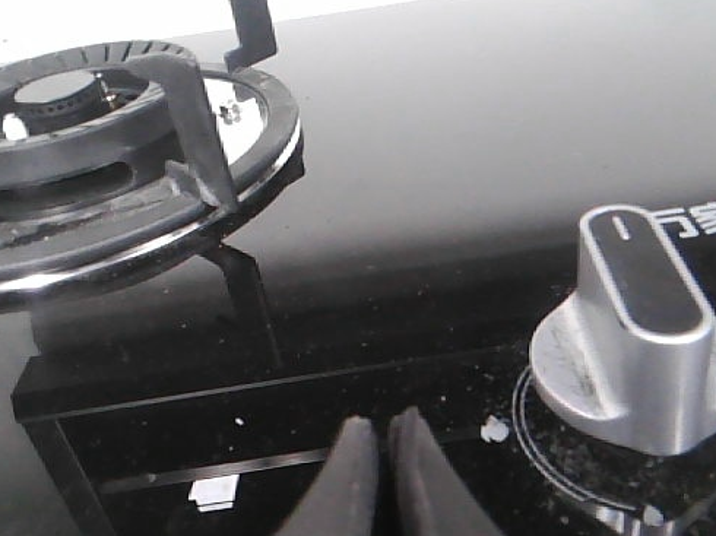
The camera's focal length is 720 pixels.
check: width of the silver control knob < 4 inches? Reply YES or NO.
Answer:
YES
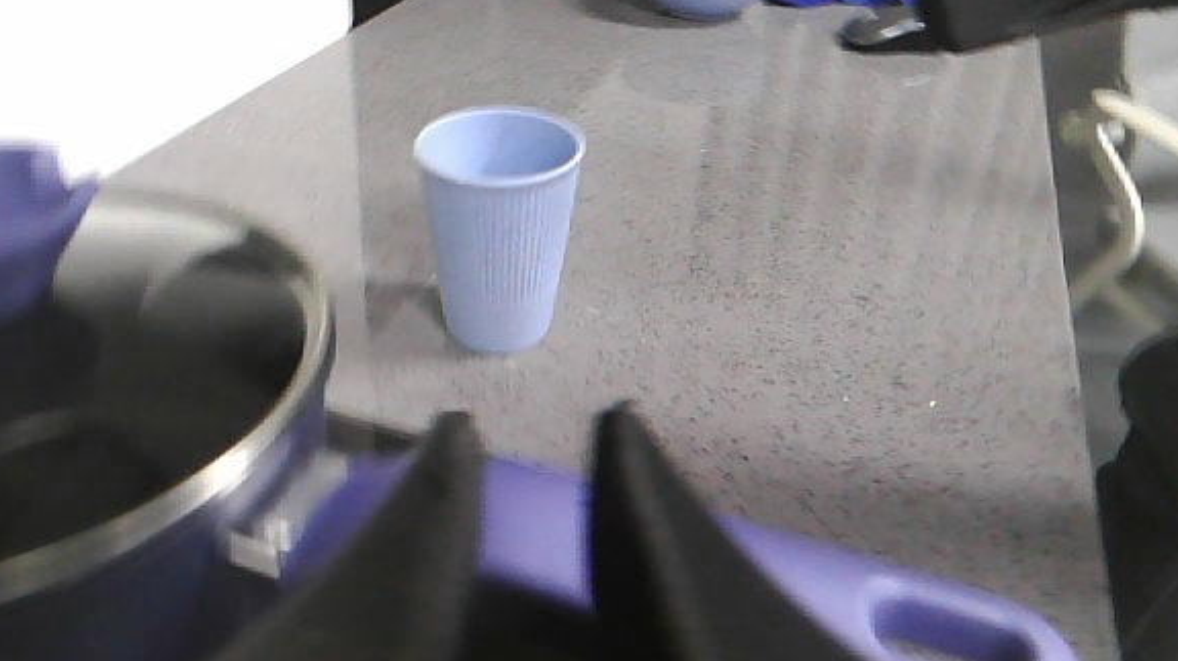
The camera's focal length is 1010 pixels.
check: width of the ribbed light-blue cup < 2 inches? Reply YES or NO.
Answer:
NO
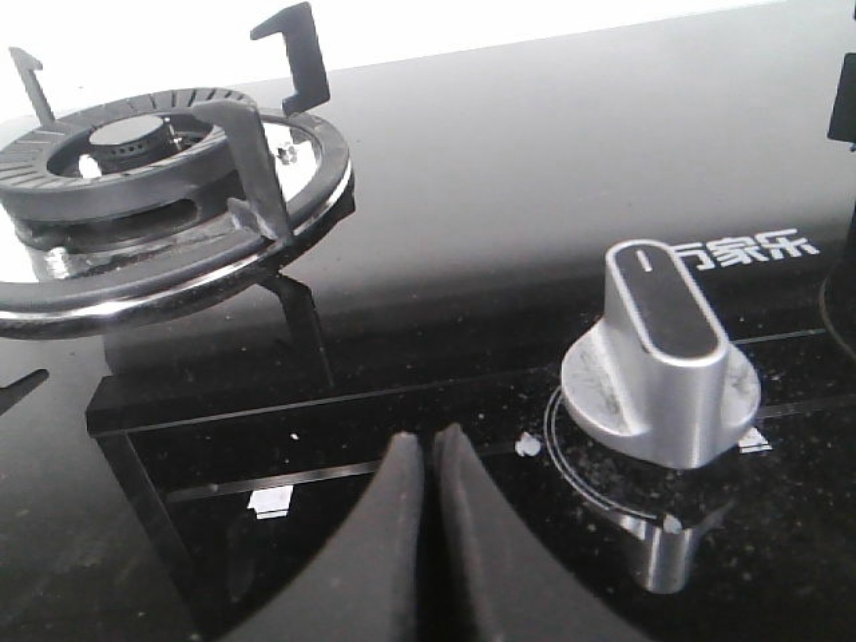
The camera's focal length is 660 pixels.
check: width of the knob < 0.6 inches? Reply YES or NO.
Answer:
NO
